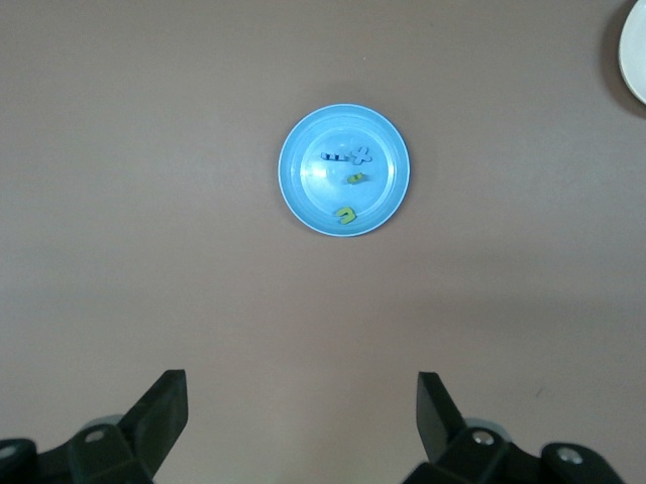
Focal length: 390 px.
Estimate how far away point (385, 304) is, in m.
0.64
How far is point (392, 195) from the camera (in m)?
0.60
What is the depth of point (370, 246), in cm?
63.0
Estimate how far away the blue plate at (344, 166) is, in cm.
59.1
